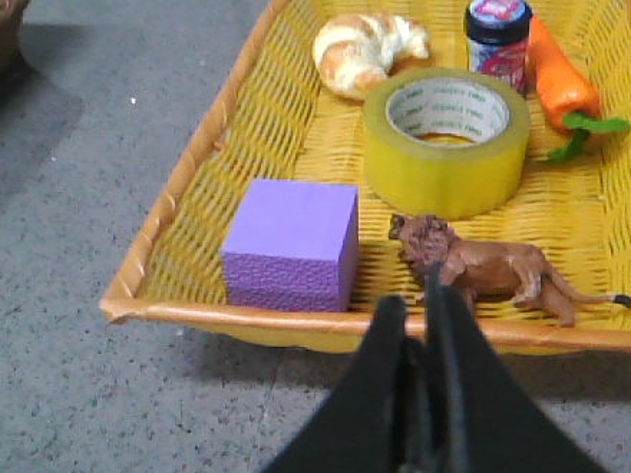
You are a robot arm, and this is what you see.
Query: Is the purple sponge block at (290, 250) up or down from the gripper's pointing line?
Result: down
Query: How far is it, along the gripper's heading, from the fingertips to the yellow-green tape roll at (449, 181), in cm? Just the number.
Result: 30.0
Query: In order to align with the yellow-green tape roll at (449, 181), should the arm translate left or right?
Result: right
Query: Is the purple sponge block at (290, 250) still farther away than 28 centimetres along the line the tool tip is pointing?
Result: No
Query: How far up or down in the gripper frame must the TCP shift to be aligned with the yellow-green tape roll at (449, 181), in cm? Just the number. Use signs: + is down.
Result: +9.6
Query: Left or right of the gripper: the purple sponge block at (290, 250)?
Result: left
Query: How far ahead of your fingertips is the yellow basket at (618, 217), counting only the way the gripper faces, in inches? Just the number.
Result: 11.6
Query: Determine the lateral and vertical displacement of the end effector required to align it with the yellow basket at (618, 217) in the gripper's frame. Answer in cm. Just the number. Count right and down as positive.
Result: +12.3, +11.7
